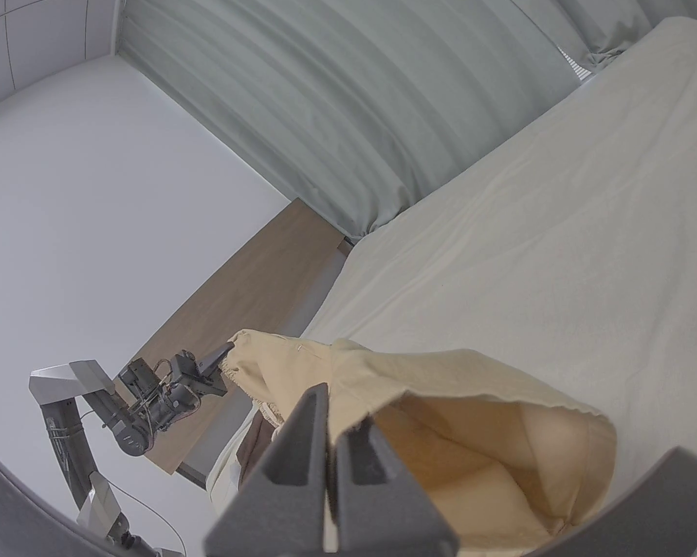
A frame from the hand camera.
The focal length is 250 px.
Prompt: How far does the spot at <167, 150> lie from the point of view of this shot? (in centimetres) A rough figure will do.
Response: 117

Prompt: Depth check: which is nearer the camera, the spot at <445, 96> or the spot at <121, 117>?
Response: spot at <445, 96>

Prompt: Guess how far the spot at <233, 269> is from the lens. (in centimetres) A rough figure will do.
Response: 112

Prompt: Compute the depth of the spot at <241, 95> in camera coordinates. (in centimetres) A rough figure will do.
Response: 112

